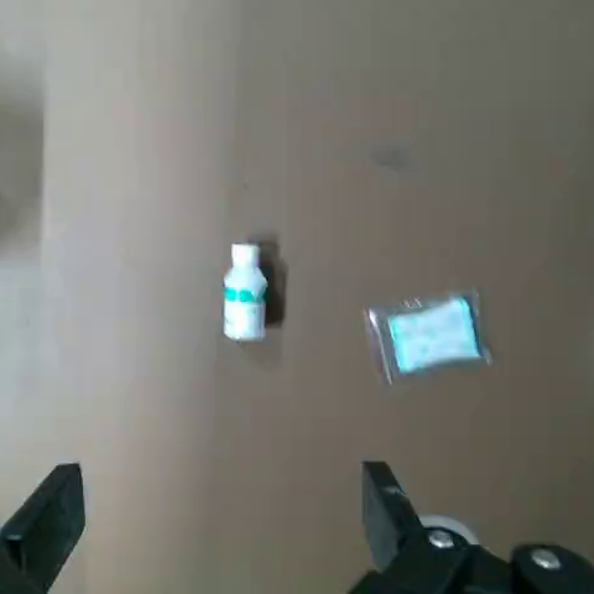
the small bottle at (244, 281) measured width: 0.042 metres
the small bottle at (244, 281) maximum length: 0.102 metres
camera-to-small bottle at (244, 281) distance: 0.502 metres
